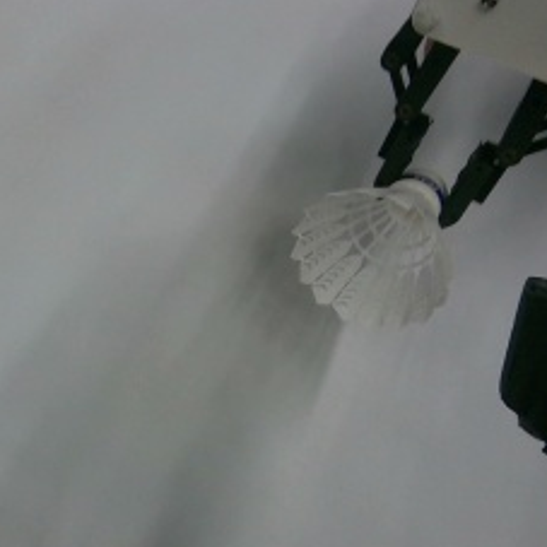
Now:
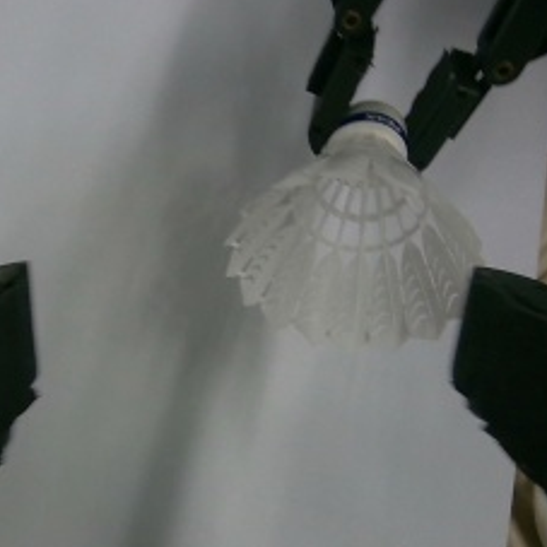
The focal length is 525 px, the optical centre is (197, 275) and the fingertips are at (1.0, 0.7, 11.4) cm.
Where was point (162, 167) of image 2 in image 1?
[261, 212]
